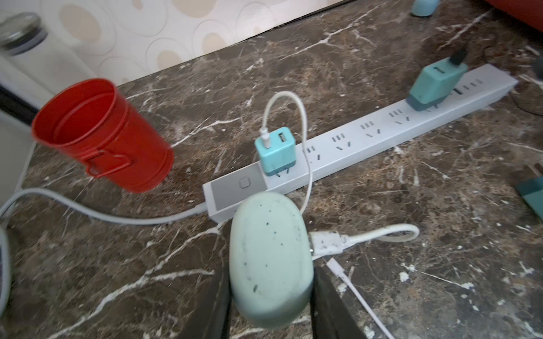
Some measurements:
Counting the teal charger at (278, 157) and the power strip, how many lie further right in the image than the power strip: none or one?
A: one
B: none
B: none
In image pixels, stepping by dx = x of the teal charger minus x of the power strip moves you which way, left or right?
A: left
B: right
A: left
